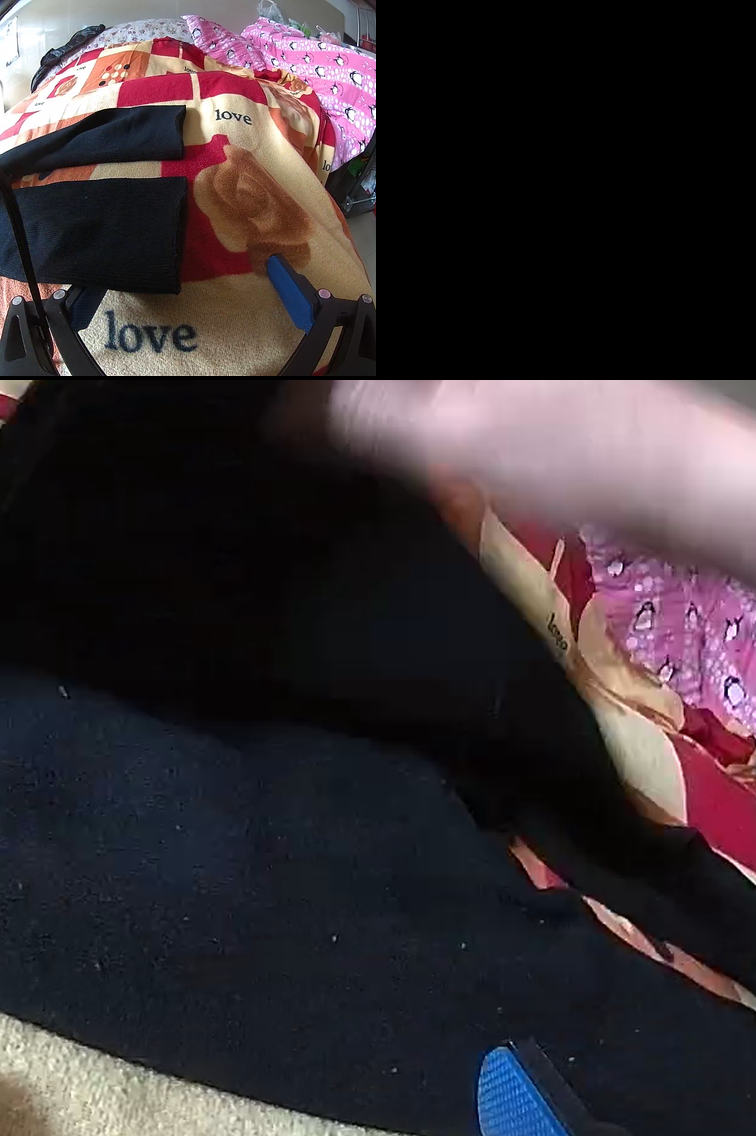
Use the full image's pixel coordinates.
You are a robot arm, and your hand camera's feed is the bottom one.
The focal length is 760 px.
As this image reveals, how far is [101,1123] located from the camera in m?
0.114

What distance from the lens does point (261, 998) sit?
0.499 feet

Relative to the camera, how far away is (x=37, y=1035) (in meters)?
0.120

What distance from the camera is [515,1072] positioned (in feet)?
0.350

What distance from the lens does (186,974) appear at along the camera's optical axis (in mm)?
144

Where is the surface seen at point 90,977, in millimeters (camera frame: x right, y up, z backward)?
(-53, -41, -131)

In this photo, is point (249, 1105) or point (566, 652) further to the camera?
point (566, 652)

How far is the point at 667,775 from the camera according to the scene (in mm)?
498

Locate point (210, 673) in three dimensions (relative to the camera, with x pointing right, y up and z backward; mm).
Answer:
(-48, 25, -217)

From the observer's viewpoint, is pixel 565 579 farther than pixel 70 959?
Yes

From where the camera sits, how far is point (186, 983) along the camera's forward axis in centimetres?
14.3

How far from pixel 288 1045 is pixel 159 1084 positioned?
30mm

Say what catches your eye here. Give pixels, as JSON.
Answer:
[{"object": "pants", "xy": [214, 860]}]

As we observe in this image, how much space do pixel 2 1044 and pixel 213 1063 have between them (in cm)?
4.2

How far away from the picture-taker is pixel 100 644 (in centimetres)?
20.0

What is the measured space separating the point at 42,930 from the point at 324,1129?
0.235 feet

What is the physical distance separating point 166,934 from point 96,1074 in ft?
0.113
